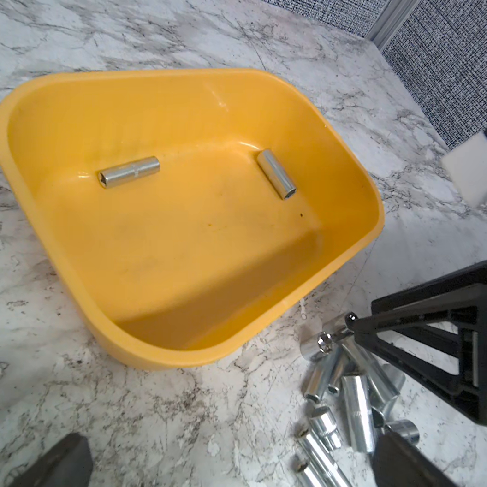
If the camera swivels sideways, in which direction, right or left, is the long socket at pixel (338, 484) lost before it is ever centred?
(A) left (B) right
A
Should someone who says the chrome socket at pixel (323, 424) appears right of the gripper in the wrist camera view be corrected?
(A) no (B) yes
A
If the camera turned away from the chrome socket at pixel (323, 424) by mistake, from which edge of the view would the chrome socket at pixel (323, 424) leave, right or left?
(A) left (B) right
B
